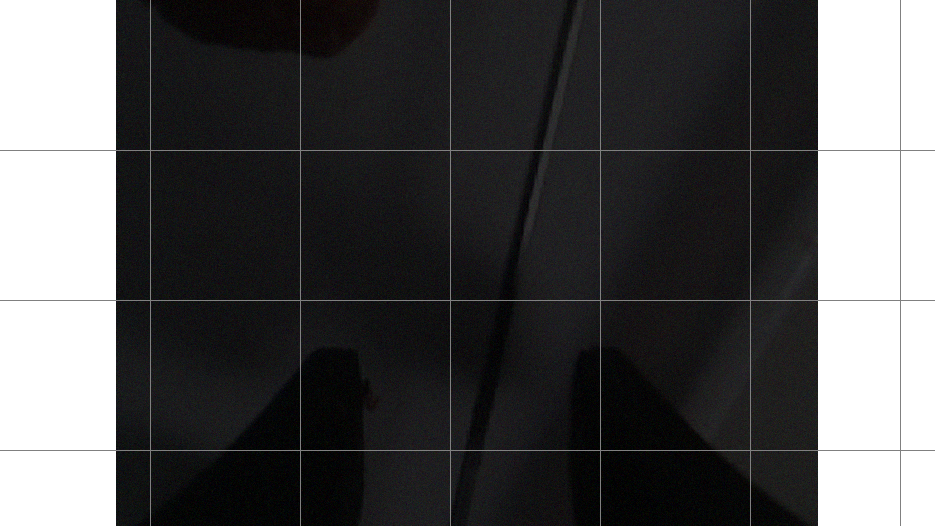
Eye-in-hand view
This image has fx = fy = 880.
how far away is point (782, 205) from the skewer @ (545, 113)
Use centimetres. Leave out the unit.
3.5
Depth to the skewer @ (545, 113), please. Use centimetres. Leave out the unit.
11.8
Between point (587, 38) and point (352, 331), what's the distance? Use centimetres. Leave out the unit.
5.6
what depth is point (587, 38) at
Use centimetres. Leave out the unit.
11.4
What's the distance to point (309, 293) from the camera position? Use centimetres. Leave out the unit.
13.2
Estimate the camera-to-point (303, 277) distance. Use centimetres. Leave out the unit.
13.1
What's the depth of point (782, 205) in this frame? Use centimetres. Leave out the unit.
12.2
